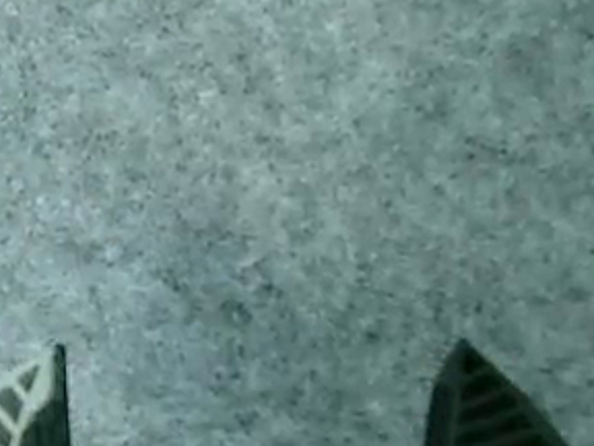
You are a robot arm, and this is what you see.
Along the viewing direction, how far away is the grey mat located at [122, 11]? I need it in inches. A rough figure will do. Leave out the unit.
6
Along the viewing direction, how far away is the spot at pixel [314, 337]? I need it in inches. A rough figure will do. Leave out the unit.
7
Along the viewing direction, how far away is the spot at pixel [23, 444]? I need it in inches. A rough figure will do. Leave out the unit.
4
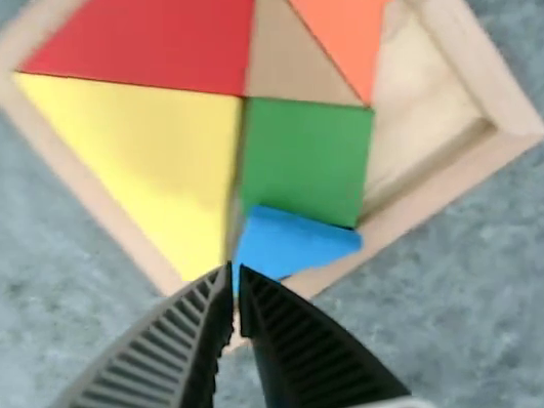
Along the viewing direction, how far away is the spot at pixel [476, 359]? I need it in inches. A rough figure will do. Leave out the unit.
6
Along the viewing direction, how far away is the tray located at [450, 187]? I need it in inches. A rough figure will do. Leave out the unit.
6
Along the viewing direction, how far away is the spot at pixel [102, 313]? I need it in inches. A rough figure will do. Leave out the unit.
7
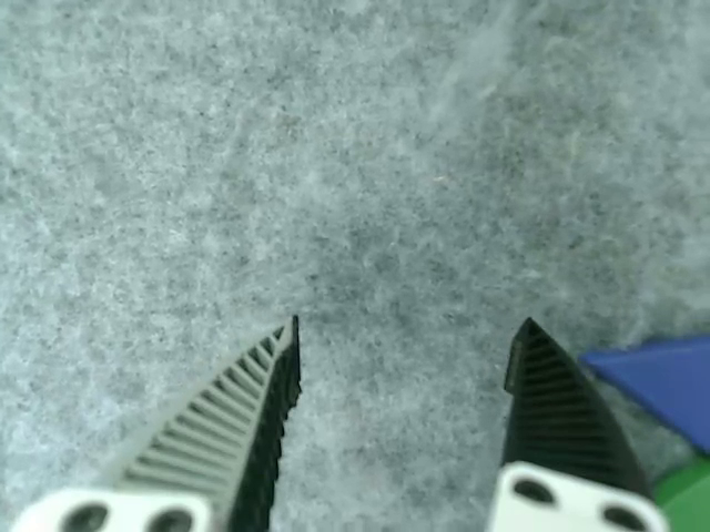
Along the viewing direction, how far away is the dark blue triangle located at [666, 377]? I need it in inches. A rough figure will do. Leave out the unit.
5
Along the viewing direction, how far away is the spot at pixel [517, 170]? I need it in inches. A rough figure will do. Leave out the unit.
5
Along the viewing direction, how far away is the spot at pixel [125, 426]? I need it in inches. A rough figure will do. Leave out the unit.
6
